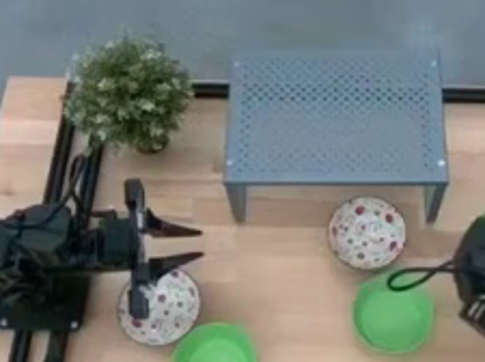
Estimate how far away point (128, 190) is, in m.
0.90
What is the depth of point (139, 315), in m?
0.86
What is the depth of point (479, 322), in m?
0.86
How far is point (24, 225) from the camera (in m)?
0.81
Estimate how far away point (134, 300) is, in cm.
86.6
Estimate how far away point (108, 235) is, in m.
0.83
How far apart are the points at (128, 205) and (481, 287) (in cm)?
46.9
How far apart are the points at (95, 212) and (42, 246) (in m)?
0.08
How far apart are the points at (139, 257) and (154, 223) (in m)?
0.05
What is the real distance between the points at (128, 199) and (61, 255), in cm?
11.2
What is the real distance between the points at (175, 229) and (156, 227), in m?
0.03
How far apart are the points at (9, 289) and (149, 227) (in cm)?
21.7
